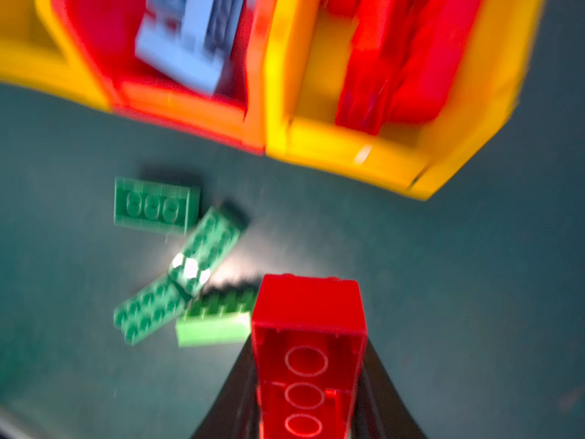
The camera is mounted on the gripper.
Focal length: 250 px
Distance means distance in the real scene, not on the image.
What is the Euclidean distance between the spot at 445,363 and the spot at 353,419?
0.202 metres
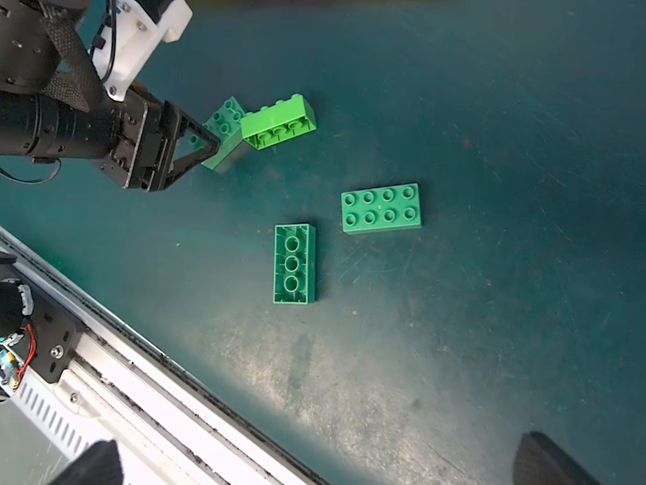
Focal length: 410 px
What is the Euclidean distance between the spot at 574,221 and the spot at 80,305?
0.475 metres
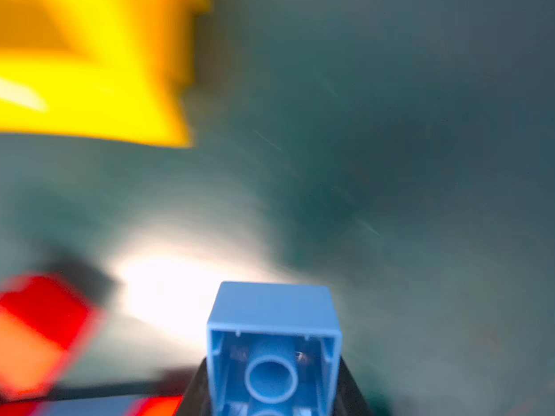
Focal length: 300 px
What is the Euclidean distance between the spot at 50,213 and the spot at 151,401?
0.111 metres
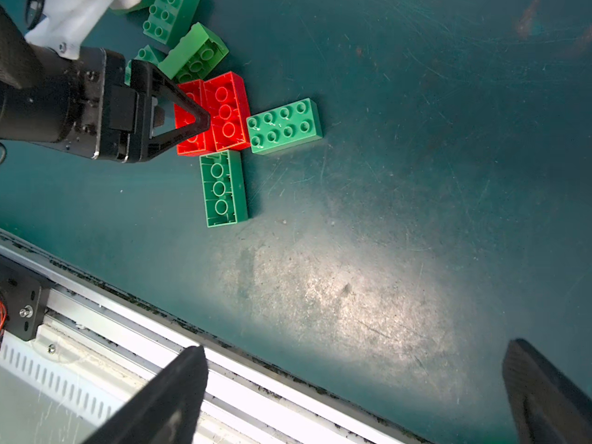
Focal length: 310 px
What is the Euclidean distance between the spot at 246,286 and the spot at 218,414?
0.120 metres
